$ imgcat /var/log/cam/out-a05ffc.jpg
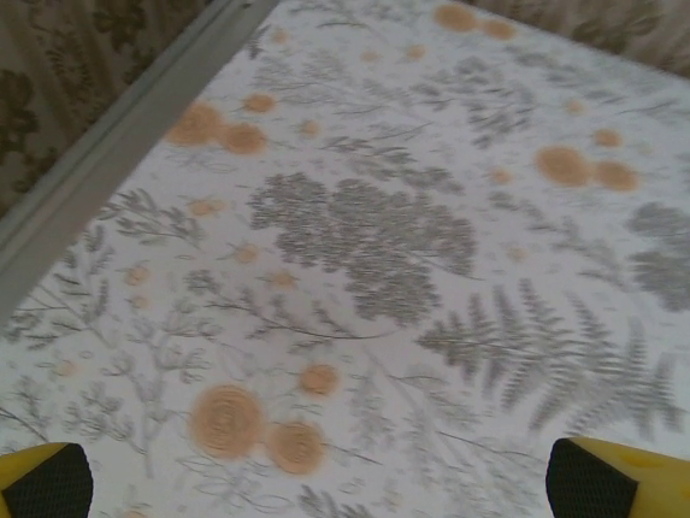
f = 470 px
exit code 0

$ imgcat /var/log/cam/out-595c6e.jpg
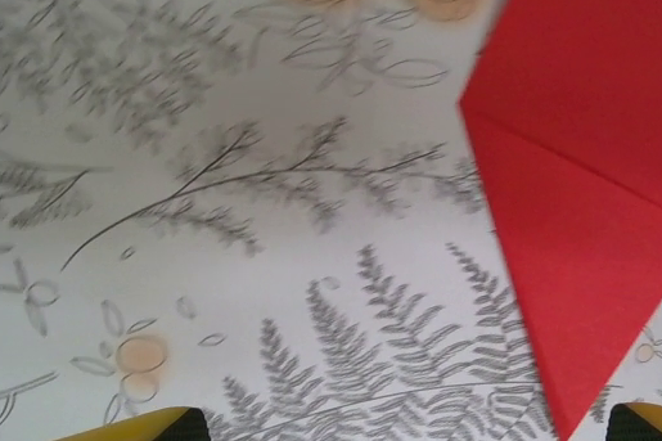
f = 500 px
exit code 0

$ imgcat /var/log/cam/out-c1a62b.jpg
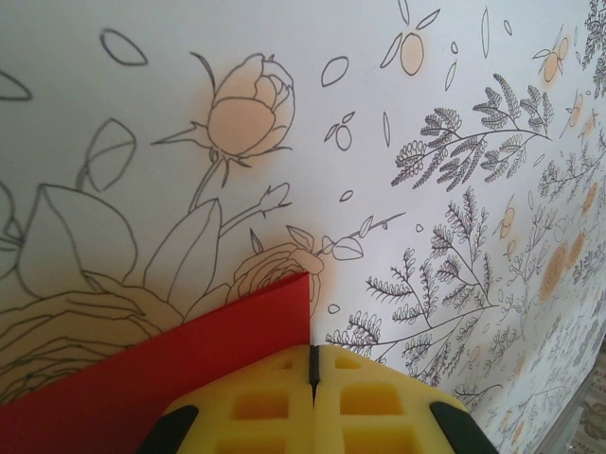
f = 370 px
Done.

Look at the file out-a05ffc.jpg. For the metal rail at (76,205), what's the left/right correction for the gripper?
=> 160 millimetres left.
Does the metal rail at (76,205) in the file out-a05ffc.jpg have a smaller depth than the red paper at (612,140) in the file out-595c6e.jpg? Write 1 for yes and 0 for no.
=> 0
